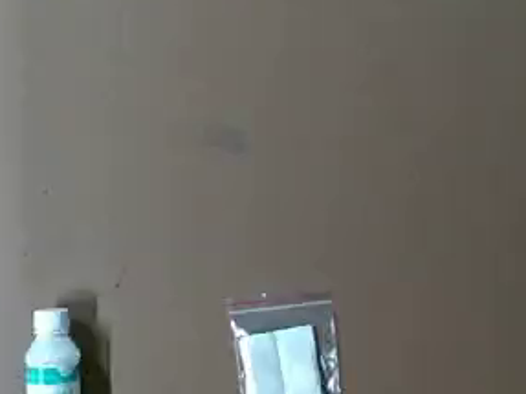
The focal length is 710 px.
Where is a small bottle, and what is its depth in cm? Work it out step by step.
Position in the image: (52, 354)
Opposite edges: (26, 370), (79, 370)
Apparent size = 79 - 26 = 53 px
Real size ≈ 4.3 cm
Depth = focal length × real size / apparent size = 710 × 4.3 / 53 = 57.6 cm
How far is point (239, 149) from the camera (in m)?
0.61
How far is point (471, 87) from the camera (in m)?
0.61
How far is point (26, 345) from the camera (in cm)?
62.3
